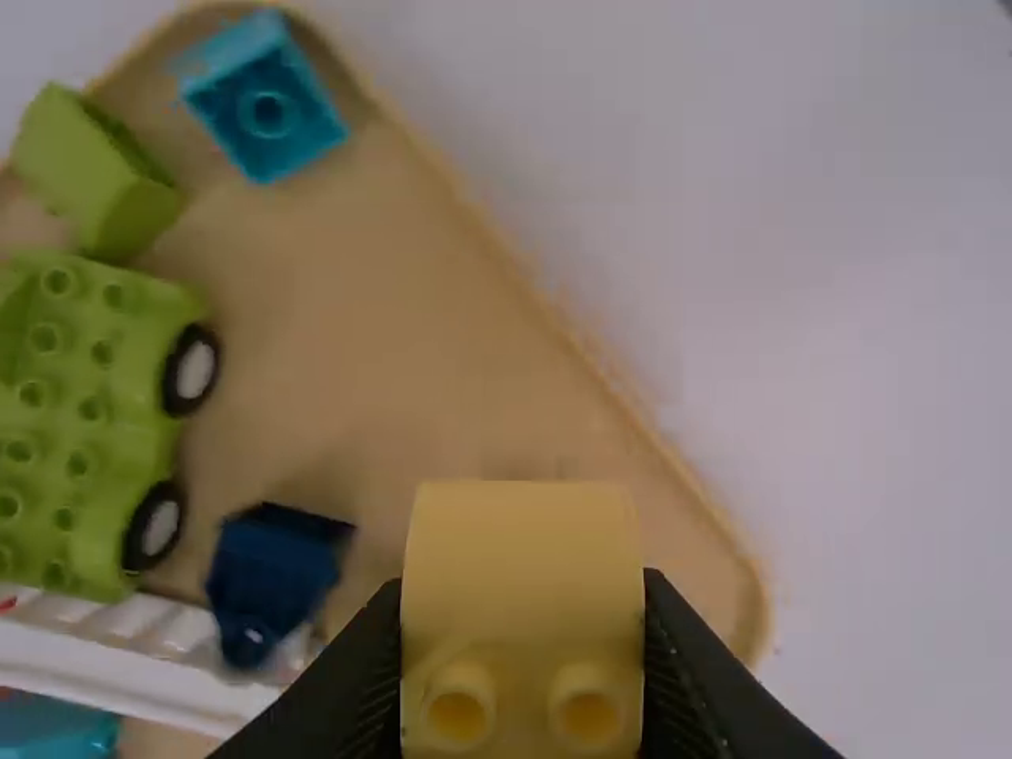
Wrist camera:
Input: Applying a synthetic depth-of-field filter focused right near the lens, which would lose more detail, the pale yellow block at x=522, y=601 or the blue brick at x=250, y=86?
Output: The blue brick
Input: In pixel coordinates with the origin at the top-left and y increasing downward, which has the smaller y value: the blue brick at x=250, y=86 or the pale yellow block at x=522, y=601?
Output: The blue brick
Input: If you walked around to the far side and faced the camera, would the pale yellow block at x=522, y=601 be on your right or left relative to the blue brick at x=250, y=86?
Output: Left
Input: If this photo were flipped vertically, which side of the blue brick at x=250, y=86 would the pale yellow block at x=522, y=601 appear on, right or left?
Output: Right
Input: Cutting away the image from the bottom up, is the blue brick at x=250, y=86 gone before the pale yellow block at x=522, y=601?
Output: No
